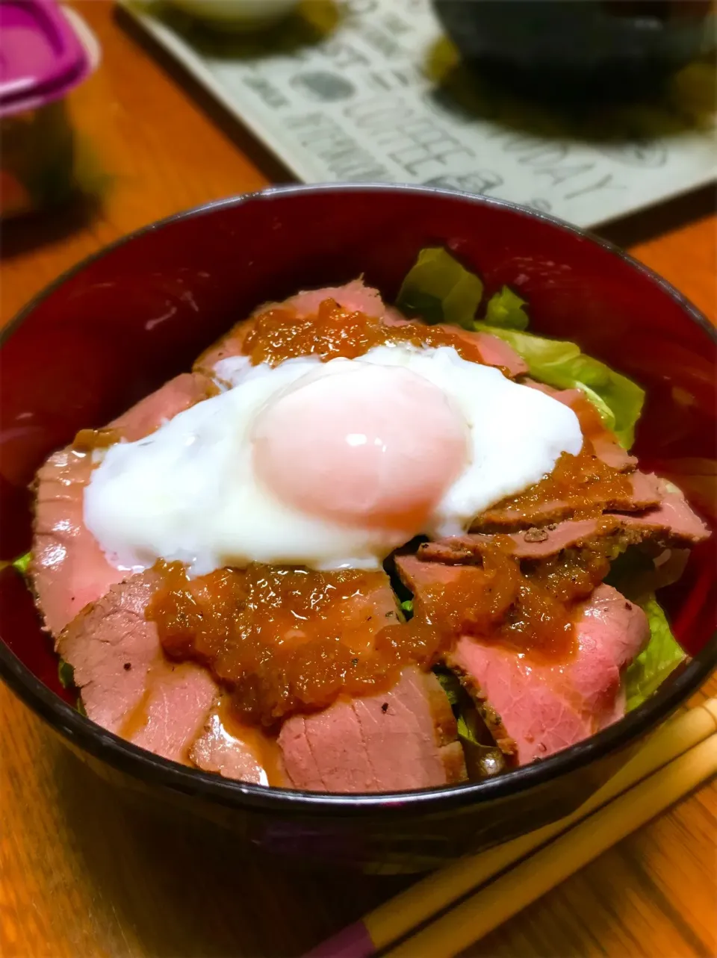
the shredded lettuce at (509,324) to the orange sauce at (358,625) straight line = 9 cm
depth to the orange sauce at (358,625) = 22 cm
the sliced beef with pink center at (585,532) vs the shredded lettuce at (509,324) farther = the shredded lettuce
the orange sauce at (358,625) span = 8 cm
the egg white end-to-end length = 10 cm
